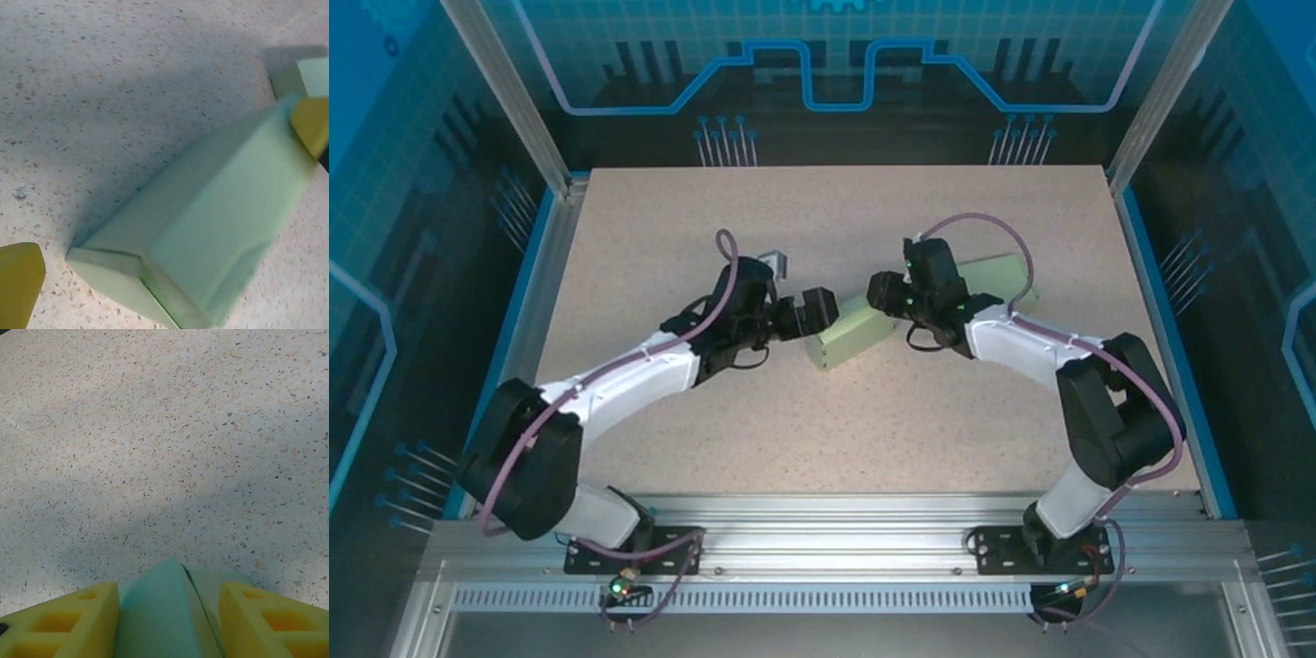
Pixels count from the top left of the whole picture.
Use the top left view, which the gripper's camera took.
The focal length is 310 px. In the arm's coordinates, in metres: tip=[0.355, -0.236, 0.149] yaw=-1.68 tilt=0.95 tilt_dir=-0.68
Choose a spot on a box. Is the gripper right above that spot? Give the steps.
Box: at (212, 220)
Spot straight below the gripper: (136, 255)
Gap right in the image ≈ 0.029 m
Gap up in the image ≈ 0.014 m
Image right, in the arm's axes = (cos(yaw), sin(yaw)) = (cos(-1.68), sin(-1.68)) = (-0.109, -0.994)
Image up, in the arm's axes = (-sin(yaw), cos(yaw)) = (0.994, -0.109)
Move = gap right × image right + gap up × image up = 0.029 × (-0.109, -0.994) + 0.014 × (0.994, -0.109) = (0.011, -0.030) m
Goal = tip + move = (0.355, -0.236) + (0.011, -0.030) = (0.366, -0.266) m
Distance to move = √(0.011² + (-0.030)²) = 0.032 m
Lined up (within 0.02 m)? 0.032 ≥ 0.02, so no
